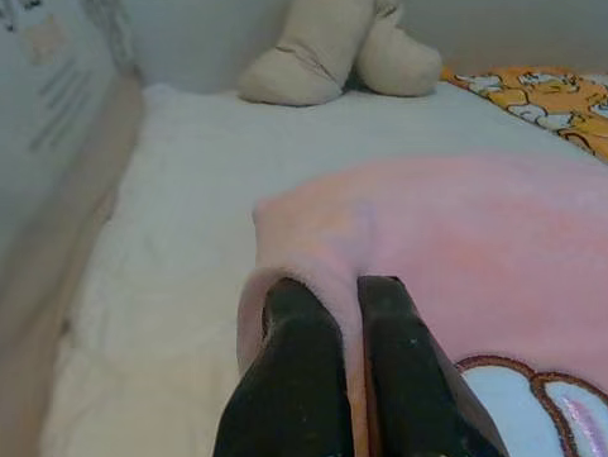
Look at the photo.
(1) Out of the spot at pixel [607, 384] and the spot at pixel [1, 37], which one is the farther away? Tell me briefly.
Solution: My answer is the spot at pixel [1, 37].
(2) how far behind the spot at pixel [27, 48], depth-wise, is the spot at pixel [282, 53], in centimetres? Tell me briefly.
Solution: Roughly 58.3 centimeters.
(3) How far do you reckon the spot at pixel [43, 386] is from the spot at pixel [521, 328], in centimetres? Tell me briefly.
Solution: It comes to 40.0 centimeters.
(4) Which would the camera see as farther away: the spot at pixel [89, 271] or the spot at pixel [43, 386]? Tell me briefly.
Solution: The spot at pixel [89, 271] is further away.
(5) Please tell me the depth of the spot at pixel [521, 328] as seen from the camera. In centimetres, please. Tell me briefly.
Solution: Approximately 11.9 centimeters.
